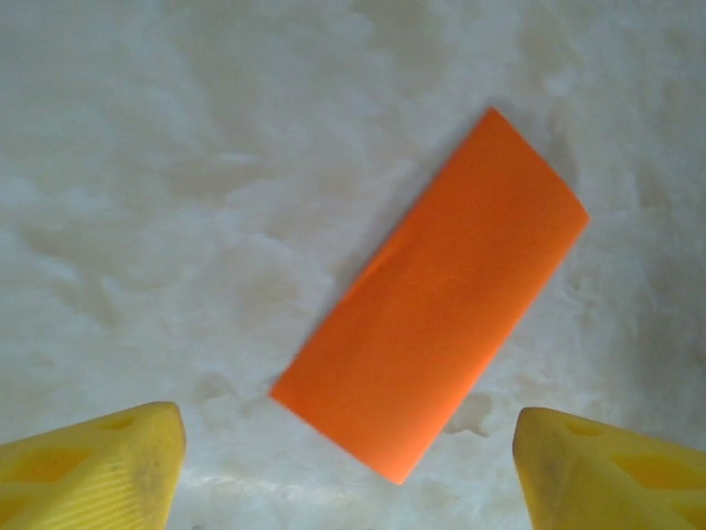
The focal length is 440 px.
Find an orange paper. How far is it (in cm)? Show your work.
Location: (398, 353)
Edge pixels: (333, 440), (541, 157)
Size in the image = √((541 − 333)² + (440 − 157)²) = 351 px
Actual size ≈ 20.0 cm
Depth = focal length × actual size ÷ size in the image = 440 × 20.0 ÷ 351 = 25.1 cm
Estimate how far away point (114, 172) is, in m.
0.18
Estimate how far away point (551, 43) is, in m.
0.25
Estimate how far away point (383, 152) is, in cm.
22.1
